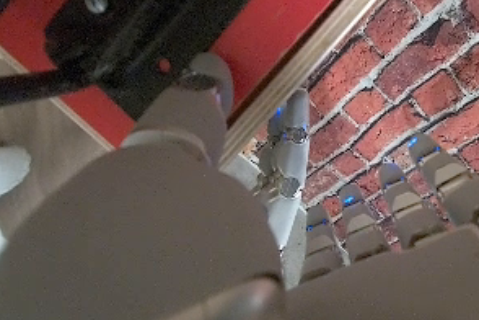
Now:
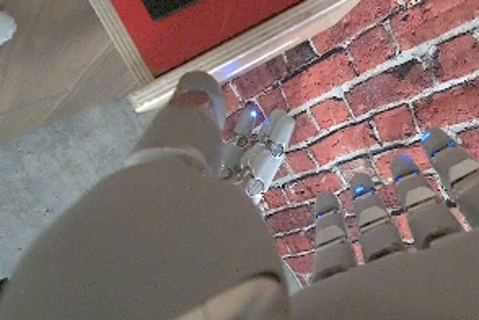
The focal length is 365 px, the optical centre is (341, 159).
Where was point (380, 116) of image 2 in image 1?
[418, 91]
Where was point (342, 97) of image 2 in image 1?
[373, 85]
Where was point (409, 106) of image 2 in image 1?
[448, 70]
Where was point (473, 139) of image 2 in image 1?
out of view
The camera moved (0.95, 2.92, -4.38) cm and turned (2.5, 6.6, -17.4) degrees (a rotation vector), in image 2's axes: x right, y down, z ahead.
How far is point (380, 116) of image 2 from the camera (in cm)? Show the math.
In image 1: (418, 91)
Lens distortion: small, but non-square pixels can throw off triangulation
Depth by eye ~ 71.5 cm
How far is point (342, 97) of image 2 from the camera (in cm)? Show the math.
In image 1: (373, 85)
Lens distortion: small, but non-square pixels can throw off triangulation
Depth by eye ~ 73.5 cm
